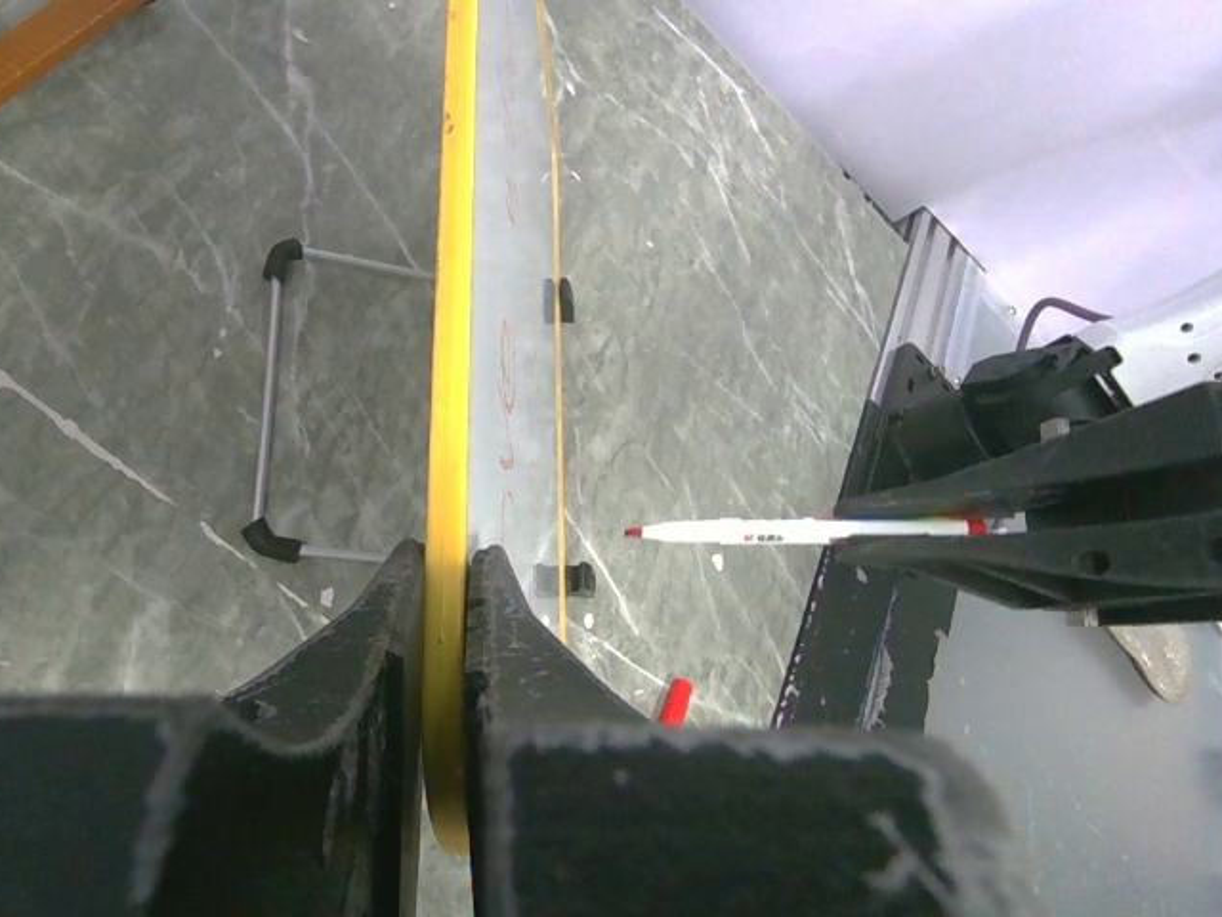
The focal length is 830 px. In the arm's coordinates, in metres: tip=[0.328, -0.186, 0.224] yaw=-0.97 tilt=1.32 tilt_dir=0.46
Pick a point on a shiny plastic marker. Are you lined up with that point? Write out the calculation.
Shiny plastic marker: pixel (707, 530)
Going straight down, the gripper lands at: (208, 691)
Offset right in the picture ≈ 0.153 m
Offset up in the picture ≈ 0.057 m
Picture right, in the arm's axes = (cos(yaw), sin(yaw)) = (cos(-0.97), sin(-0.97)) = (0.565, -0.825)
Picture up, in the arm's axes = (-sin(yaw), cos(yaw)) = (0.825, 0.565)
Move = offset right × picture right + offset up × picture up = 0.153 × (0.565, -0.825) + 0.057 × (0.825, 0.565) = (0.133, -0.094) m
Target = tip + move = (0.328, -0.186) + (0.133, -0.094) = (0.461, -0.280) m
Length of the move = √(0.133² + (-0.094)²) = 0.163 m
Lined up (within 0.02 m)? 0.163 ≥ 0.02, so no
